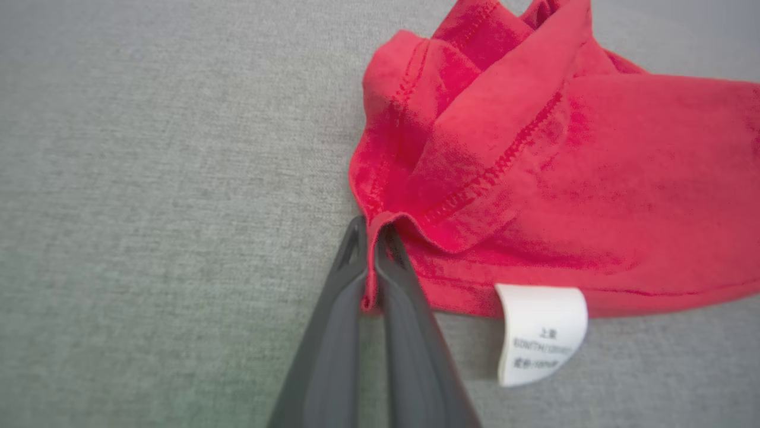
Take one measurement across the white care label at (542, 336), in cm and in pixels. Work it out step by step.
Real size ≈ 2.7 cm
Edge pixels: (541, 287), (543, 378)
Size in pixels = √((543 - 541)² + (378 - 287)²) = 91 px
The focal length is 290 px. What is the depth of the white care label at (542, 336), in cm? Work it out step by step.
Depth = focal length × real size / size in pixels = 290 × 2.7 / 91 = 8.6 cm
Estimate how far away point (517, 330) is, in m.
0.082
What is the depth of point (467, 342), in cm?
9.5
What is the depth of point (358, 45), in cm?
16.6
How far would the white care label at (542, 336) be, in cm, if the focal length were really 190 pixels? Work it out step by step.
Depth = focal length × real size / size in pixels = 190 × 2.7 / 91 = 5.6 cm
